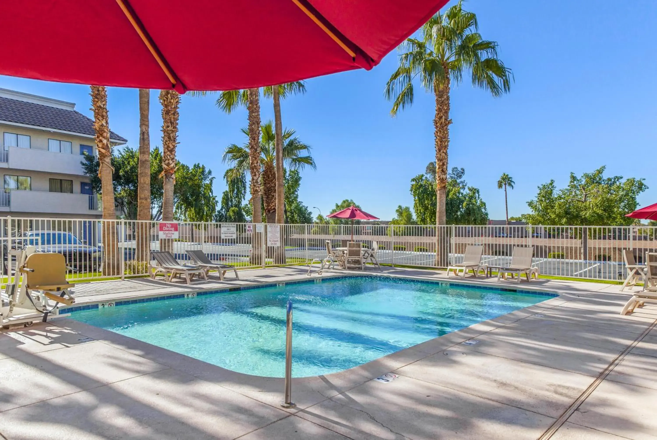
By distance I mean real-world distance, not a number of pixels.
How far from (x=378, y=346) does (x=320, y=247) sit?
41.4 feet

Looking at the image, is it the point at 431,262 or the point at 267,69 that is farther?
the point at 431,262

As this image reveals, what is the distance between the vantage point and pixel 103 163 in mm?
12141

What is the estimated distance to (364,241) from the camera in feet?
63.4

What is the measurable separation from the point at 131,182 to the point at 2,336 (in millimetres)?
24375

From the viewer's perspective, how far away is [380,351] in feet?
20.2

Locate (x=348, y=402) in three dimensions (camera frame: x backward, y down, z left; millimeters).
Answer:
(-3363, 1535, -172)

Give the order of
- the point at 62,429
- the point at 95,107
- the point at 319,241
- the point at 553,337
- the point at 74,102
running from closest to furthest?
the point at 62,429 < the point at 553,337 < the point at 95,107 < the point at 319,241 < the point at 74,102

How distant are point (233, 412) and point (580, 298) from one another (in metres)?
8.24

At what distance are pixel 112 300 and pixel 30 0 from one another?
25.5 ft

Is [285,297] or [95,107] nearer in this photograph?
[285,297]

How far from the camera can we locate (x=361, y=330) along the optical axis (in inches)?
287

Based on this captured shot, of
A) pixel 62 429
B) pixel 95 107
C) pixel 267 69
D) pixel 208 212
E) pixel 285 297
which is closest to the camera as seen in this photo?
pixel 267 69

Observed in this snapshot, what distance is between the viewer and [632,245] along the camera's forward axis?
11148 millimetres

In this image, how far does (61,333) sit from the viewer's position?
561cm

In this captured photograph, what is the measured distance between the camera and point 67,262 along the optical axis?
10867mm

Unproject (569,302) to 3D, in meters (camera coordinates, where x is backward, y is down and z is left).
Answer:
(-8.24, 1.69, -4.95)

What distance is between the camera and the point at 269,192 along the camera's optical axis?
2008 cm

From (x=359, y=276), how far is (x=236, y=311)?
591cm

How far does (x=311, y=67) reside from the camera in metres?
2.08

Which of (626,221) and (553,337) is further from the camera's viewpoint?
(626,221)

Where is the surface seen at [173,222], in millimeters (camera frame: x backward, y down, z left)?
(-12203, 77, 4708)

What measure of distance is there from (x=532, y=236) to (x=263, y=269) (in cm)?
945
